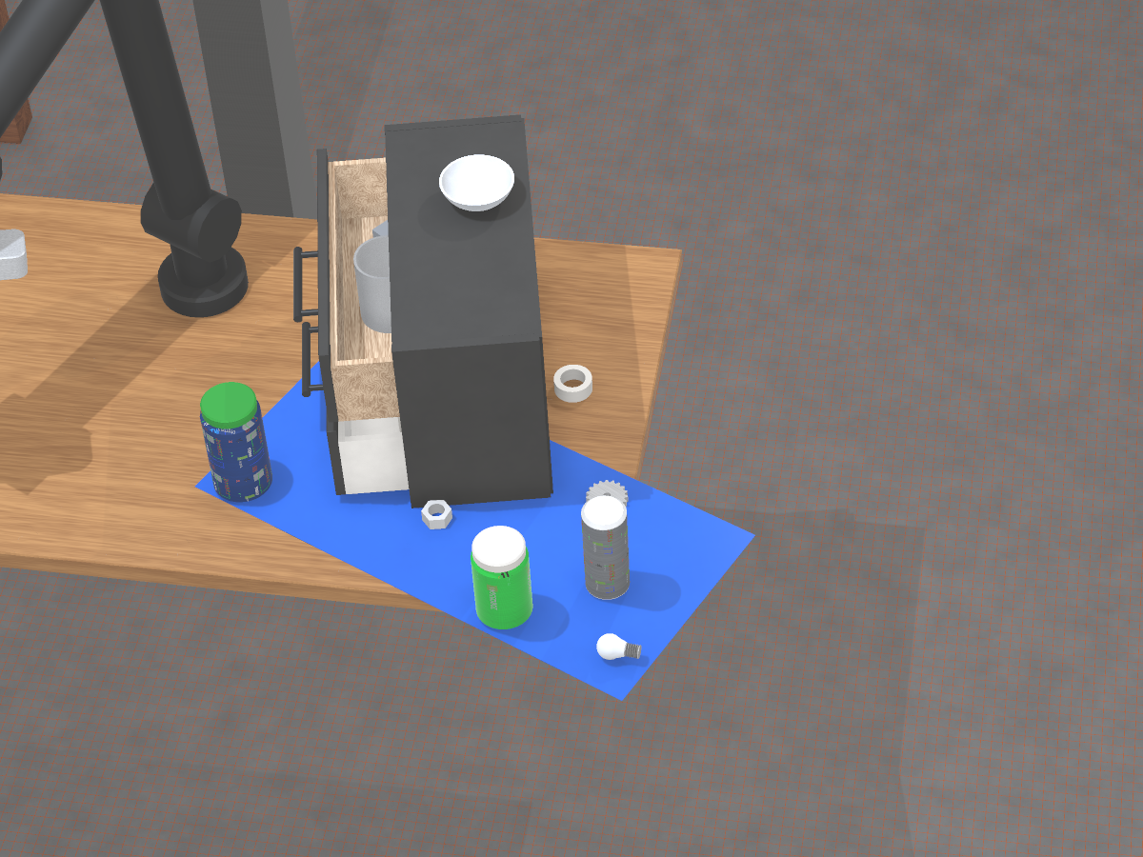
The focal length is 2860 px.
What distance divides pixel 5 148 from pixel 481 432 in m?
2.075

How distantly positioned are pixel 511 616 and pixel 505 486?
0.205 m

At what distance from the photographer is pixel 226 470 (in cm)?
347.0

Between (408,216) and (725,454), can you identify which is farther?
(725,454)

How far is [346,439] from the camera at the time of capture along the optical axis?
3.437 meters

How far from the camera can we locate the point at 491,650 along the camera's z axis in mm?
4352

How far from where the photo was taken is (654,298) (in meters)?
3.732

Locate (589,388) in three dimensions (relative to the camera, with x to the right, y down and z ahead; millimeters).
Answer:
(22, -50, 3608)

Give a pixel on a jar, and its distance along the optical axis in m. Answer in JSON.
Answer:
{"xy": [235, 442], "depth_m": 3.432}

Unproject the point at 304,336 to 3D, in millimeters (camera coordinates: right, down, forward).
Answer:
(-337, -116, 3602)

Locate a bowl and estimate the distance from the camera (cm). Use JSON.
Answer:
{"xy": [476, 182], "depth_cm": 348.6}

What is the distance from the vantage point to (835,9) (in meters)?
5.365

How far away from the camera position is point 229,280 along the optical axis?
12.266 ft

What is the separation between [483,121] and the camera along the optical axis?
11.708 feet

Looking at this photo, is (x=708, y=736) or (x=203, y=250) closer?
(x=203, y=250)

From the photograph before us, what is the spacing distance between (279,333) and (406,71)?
5.470 feet

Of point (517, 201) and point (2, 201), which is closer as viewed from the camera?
point (517, 201)

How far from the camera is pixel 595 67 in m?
5.280

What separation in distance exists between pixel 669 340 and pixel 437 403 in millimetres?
1462
